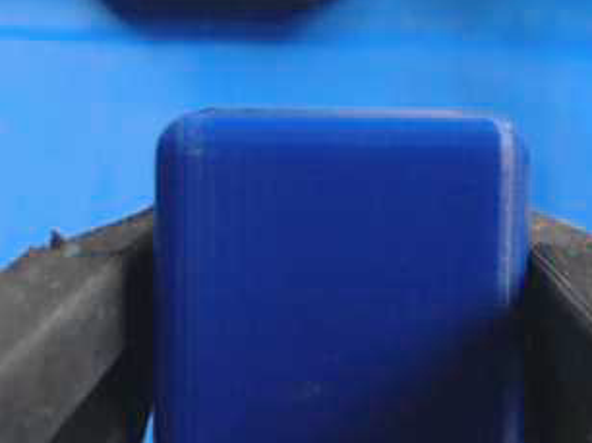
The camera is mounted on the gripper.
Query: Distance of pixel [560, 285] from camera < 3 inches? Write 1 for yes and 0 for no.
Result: 0
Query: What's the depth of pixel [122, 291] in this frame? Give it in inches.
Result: 5.5 inches.
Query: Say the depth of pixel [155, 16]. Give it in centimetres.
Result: 60.0 centimetres.
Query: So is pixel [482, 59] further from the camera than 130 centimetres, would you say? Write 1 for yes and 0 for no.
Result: 0
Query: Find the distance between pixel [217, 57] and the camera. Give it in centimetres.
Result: 58.6 centimetres.
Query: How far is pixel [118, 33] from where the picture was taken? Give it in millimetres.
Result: 591 millimetres.
